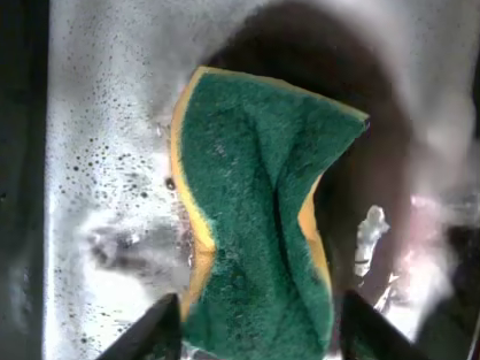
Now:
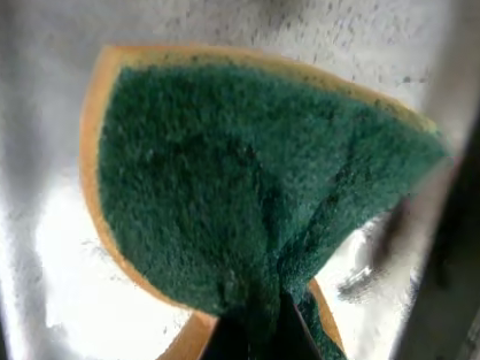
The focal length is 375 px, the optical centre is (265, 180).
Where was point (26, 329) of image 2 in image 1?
[70, 300]
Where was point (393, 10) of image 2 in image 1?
[399, 11]
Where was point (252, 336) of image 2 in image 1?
on the gripper
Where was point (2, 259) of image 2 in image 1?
[60, 223]
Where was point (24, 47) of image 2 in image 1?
[113, 30]
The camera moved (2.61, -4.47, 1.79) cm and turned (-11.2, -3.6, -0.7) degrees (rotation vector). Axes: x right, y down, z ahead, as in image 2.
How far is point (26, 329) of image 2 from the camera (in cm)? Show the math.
In image 1: (70, 300)
Lens distortion: small
Corrected for the turn = (70, 300) rotated by (11.2, 3.6, 0.7) degrees = (105, 219)
Disparity in y = 219 - 329 = -110 px
Pixels from centre = 219 - 180 = 39 px
Depth = (focal length × move down - pixels from centre × move ahead) / disparity = (375 × (-4.47) - 39 × 1.79) / (-110) = (-1676.25 - 69.81) / (-110) = -1746.06 / (-110) = 15.9 cm
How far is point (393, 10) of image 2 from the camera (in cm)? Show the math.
In image 1: (399, 11)
Lens distortion: small
Corrected for the turn = (399, 11) rotated by (11.2, 3.6, 0.7) degrees = (447, -91)
Disparity in y = -91 - 10 = -101 px
Pixels from centre = -91 - 180 = -271 px
Depth = (focal length × move down - pixels from centre × move ahead) / disparity = (375 × (-4.47) - (-271) × 1.79) / (-101) = (-1676.25 - (-485.09)) / (-101) = -1191.16 / (-101) = 11.8 cm
